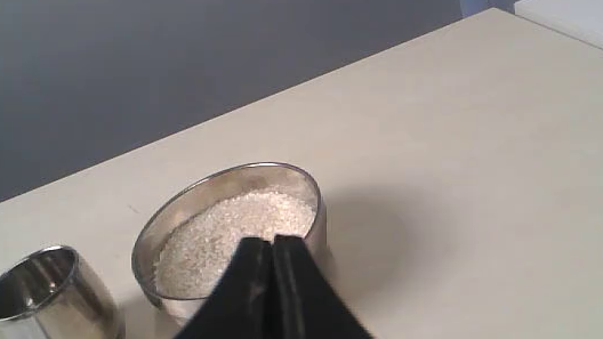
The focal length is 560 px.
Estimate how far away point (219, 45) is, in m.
0.86
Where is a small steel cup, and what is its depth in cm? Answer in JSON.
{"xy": [55, 312], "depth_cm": 36.2}
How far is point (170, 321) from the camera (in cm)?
41.2
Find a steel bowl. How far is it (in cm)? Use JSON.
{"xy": [228, 239], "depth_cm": 41.5}
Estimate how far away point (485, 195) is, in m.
0.42
